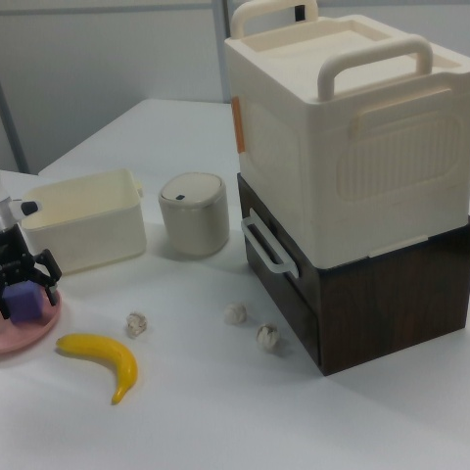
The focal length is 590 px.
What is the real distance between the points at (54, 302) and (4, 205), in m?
0.20
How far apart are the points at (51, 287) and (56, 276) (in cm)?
2.7
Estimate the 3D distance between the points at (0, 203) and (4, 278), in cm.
14.4
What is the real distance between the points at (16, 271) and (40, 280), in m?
0.05
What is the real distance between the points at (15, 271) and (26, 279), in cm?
2.7
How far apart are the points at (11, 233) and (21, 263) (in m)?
0.06
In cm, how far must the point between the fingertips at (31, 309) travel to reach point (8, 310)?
4.5
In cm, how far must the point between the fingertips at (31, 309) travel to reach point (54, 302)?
4.9
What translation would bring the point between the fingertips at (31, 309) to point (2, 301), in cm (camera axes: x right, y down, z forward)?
-5.2, -1.8, -1.0
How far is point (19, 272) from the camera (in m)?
1.08
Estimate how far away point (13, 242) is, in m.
1.05
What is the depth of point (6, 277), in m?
1.08
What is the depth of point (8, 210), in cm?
104.2
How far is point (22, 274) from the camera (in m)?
1.08
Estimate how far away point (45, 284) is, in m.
1.09
